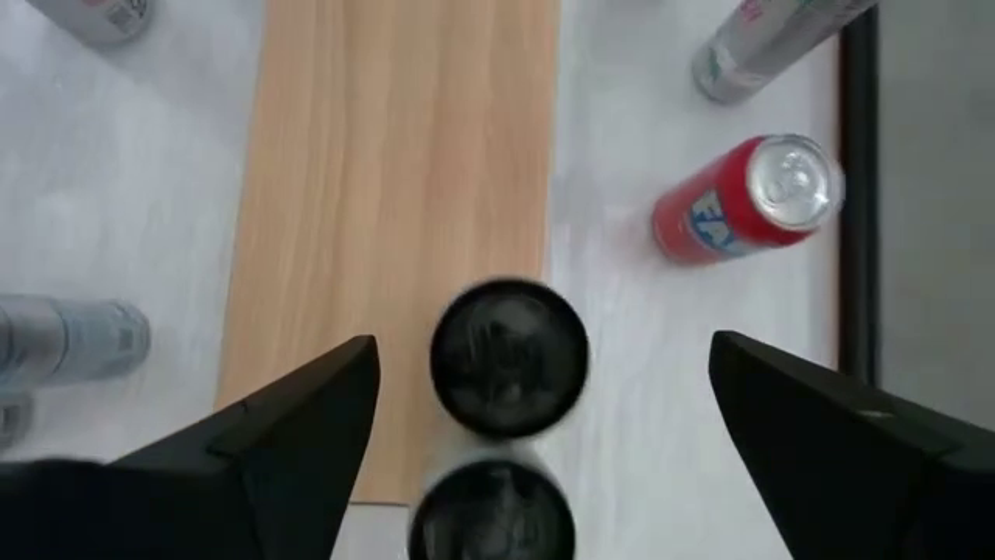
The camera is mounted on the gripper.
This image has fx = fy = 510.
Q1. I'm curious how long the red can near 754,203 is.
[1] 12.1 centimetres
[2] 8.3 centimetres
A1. 1

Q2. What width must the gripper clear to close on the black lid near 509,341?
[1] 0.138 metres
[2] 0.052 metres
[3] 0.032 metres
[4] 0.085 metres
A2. 2

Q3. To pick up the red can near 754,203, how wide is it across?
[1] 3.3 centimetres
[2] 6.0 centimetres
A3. 2

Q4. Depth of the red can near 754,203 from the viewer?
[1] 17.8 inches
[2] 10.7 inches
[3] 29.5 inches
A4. 2

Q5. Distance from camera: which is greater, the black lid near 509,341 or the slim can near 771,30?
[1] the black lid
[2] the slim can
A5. 2

